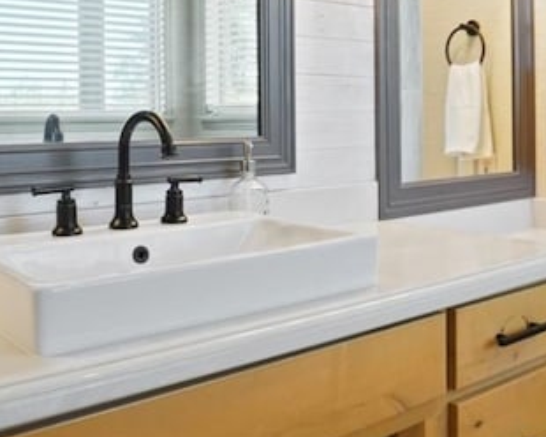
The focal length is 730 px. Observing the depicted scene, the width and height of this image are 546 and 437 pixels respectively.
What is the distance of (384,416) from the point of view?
3.62 ft

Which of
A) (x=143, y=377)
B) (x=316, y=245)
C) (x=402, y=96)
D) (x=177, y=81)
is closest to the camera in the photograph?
(x=143, y=377)

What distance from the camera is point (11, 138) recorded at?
1.36 meters

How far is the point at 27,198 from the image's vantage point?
138cm

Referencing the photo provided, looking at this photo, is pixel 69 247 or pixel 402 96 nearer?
pixel 69 247

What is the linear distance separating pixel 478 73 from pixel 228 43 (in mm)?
857

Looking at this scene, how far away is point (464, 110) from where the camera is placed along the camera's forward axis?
81.2 inches

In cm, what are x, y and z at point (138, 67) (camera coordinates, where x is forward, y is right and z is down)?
(149, -27, -31)

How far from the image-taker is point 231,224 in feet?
4.60

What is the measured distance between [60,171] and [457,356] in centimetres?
78

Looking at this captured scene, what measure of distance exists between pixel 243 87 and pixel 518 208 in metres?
1.04

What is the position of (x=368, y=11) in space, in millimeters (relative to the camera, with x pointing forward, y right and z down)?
(1820, 245, -531)

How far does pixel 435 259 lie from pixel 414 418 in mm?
283

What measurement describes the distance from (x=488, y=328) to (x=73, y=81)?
35.0 inches

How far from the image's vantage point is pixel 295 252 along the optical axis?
1.01 m

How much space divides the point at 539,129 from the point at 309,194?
91 centimetres

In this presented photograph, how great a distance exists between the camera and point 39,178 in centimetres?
138

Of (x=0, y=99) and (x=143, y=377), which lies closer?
(x=143, y=377)

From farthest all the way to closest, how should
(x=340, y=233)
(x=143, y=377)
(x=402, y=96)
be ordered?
(x=402, y=96) > (x=340, y=233) > (x=143, y=377)

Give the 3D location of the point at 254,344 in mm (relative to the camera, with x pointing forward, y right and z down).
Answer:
(931, -20, 152)

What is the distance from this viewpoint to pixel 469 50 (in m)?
2.06

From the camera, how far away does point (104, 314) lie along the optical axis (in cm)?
89

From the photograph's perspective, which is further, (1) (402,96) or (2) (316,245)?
(1) (402,96)
